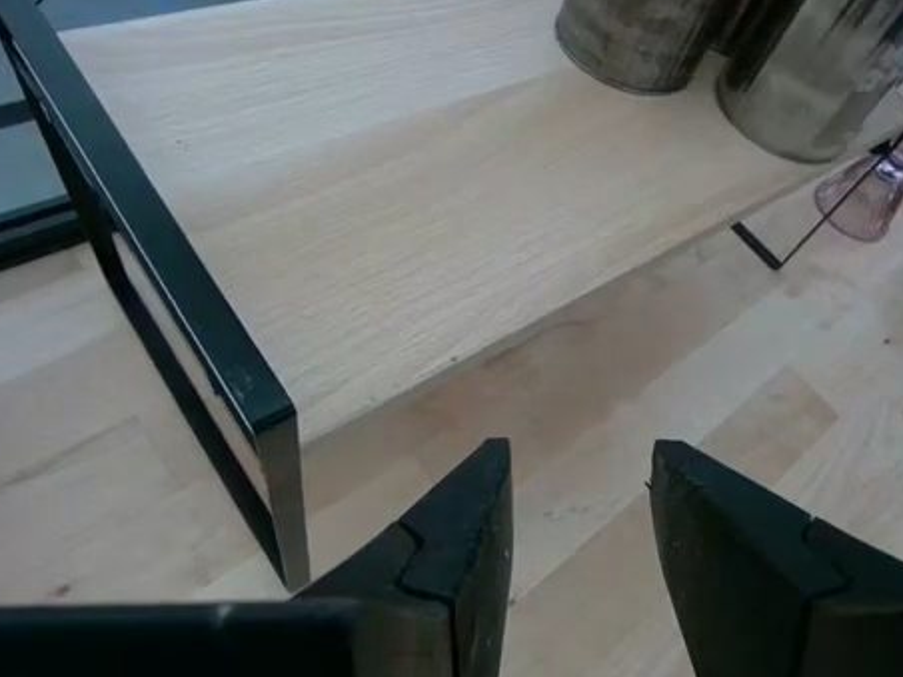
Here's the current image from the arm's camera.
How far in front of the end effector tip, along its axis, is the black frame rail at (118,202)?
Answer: Roughly 8cm.
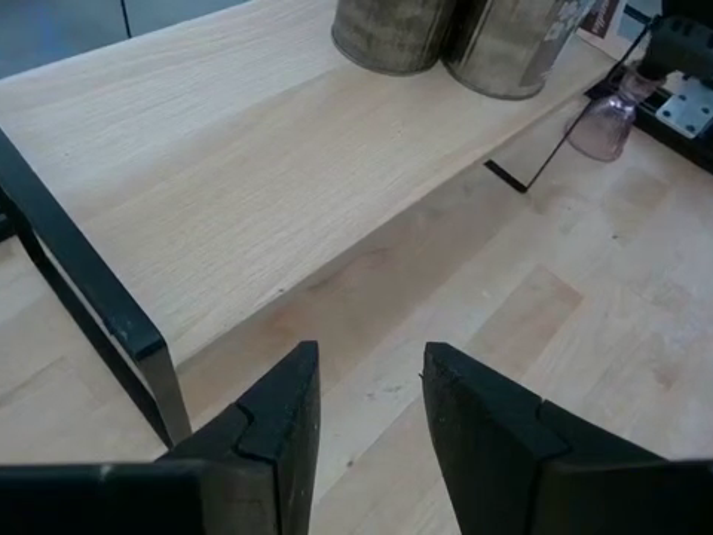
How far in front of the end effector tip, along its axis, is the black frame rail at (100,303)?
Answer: Roughly 5cm.
